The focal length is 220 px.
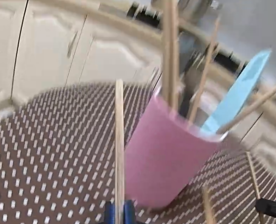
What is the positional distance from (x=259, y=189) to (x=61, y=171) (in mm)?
375

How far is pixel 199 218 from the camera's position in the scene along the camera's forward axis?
0.802ft

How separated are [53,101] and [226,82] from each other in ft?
2.138

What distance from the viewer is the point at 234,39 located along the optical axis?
119.4 cm

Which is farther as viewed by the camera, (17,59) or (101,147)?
(17,59)

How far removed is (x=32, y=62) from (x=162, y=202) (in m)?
1.130

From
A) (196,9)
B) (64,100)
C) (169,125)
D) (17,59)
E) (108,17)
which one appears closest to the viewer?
(169,125)

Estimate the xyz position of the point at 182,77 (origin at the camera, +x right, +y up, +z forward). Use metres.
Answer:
(0.049, 0.039, 0.234)

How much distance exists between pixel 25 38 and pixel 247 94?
46.48 inches

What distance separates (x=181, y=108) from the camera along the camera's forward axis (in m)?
0.236

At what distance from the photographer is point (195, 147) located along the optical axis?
18.4cm

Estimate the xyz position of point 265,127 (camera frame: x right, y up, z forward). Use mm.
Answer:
(503, -40, 752)

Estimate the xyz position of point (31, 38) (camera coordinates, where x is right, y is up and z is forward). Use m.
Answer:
(-0.559, 0.423, 1.034)

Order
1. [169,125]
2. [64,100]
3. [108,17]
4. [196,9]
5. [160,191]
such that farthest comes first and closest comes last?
[196,9], [108,17], [64,100], [160,191], [169,125]

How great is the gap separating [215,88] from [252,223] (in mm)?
585

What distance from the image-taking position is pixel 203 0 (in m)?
0.924

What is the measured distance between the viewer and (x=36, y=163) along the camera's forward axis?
0.212 m

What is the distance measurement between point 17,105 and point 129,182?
1.307 m

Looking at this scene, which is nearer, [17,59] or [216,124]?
[216,124]

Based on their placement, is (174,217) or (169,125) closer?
(169,125)

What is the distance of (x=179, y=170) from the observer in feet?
0.651

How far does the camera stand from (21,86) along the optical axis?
119.4 centimetres

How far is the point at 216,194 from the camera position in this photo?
301 millimetres
